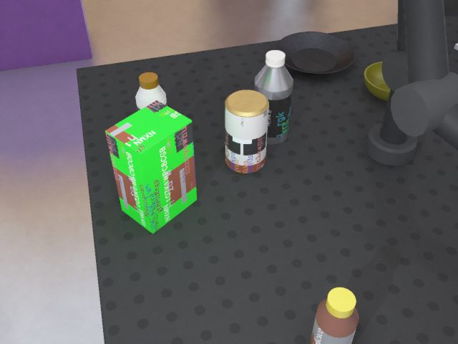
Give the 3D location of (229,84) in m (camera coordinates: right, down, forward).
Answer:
(0.001, -0.171, 1.020)

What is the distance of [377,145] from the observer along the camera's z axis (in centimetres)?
83.7

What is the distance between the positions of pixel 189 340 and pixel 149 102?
15.14 inches

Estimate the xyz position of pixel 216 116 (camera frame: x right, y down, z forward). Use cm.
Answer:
(-2.3, -10.1, 94.7)

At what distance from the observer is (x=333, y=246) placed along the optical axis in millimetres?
731

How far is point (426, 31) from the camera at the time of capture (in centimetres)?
60.6

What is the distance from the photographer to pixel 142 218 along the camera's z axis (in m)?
0.741

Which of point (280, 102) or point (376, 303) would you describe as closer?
point (376, 303)

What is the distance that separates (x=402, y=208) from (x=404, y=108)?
0.768ft

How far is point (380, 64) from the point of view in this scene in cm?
100.7

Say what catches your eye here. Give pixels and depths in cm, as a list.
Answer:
- bottle (277, 94): 81.9 cm
- can (246, 130): 77.1 cm

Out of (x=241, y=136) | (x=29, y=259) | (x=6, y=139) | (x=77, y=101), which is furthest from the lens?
(x=77, y=101)

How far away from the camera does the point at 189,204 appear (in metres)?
0.784

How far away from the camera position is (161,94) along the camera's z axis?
839 millimetres

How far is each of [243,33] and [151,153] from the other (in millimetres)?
2016

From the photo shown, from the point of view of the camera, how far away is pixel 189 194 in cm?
77.1

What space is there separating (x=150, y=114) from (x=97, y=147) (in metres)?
0.223

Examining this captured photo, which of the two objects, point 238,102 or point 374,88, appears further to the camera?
point 374,88
